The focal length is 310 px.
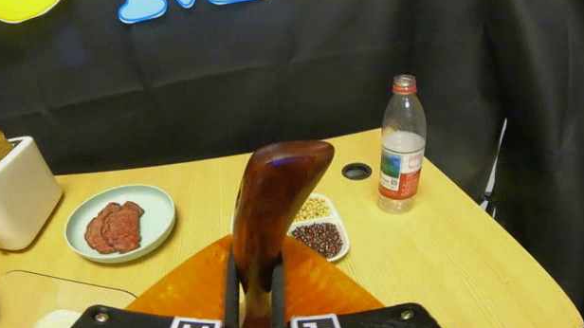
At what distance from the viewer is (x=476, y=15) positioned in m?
0.54

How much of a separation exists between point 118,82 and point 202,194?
36.5 centimetres

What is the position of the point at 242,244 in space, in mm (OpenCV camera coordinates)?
(-17, 35, 110)

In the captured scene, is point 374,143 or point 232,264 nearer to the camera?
point 232,264

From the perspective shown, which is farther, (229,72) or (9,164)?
(229,72)

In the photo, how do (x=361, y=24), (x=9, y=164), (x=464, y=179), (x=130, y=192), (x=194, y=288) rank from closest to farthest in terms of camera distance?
(x=194, y=288), (x=9, y=164), (x=130, y=192), (x=361, y=24), (x=464, y=179)

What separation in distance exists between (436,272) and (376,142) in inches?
14.45

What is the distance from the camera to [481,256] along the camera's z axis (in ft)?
1.06

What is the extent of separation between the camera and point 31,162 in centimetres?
42.6

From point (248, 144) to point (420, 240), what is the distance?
48.2 cm

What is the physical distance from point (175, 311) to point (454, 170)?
785mm

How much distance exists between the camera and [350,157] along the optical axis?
590 millimetres

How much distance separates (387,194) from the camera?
0.42 meters

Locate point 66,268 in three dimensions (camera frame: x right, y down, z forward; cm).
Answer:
(-33.6, 21.1, 35.8)

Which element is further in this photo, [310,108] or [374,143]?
[310,108]

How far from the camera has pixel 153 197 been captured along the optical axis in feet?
1.67

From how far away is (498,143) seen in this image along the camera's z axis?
64.2cm

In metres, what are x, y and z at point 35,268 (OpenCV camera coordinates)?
(-0.402, 0.230, 0.344)

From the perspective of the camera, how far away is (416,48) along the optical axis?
656 mm

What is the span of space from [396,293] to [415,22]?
655mm

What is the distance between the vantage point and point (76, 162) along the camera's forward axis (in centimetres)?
68.0

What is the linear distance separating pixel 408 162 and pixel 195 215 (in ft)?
1.11

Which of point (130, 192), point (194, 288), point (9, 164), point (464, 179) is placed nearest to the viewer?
point (194, 288)
